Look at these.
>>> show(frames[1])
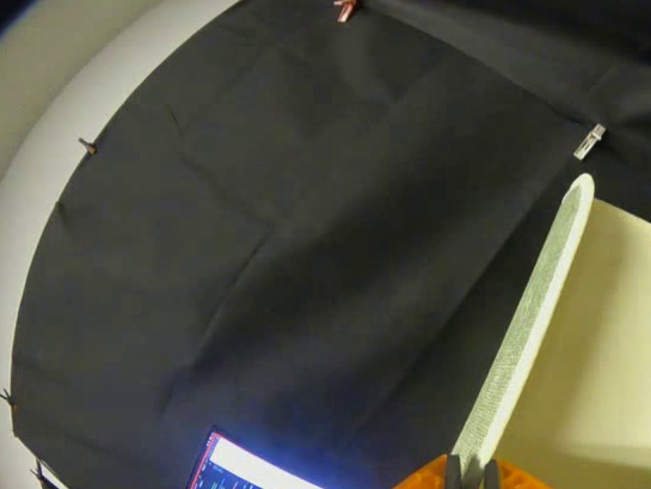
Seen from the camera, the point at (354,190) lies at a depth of 0.852 metres.
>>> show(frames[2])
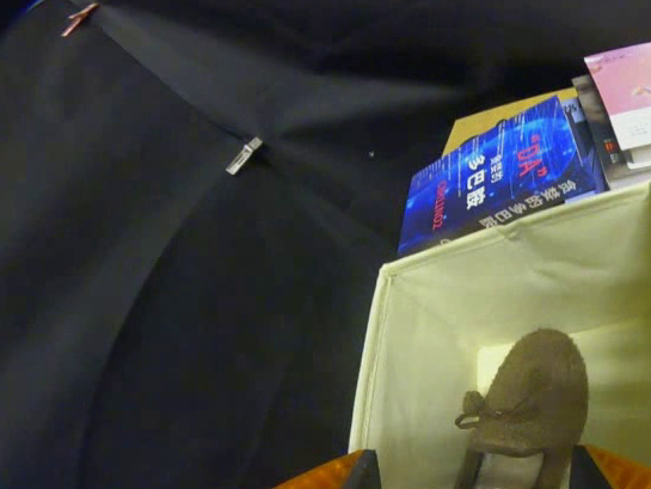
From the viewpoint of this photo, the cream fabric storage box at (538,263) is 0.236 metres away.
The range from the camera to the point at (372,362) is 0.249 metres.
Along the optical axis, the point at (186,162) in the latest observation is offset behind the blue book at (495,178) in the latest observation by 0.477 metres.
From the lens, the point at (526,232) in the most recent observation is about 0.221 metres away.
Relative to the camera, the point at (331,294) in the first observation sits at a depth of 0.831 metres.
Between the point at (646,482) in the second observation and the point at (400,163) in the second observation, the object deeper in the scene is the point at (400,163) in the second observation.
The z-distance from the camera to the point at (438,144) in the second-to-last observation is 0.831 metres.
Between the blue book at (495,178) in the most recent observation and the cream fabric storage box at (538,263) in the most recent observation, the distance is 0.213 metres.
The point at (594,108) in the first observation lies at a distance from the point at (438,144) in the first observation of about 0.384 metres.
